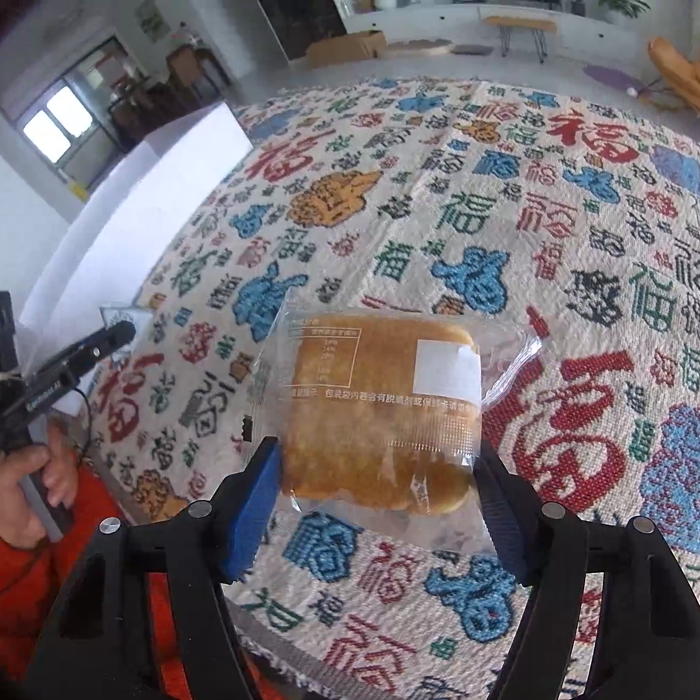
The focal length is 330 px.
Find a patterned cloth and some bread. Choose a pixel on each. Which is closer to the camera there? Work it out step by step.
Patterned cloth: pixel (561, 261), depth ≈ 21.0 cm
Bread: pixel (352, 446), depth ≈ 11.1 cm
Compare the depths: 11.1 < 21.0
Closer to the camera: bread
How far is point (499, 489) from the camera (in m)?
0.085
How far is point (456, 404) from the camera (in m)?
0.111
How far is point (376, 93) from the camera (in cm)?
41.0
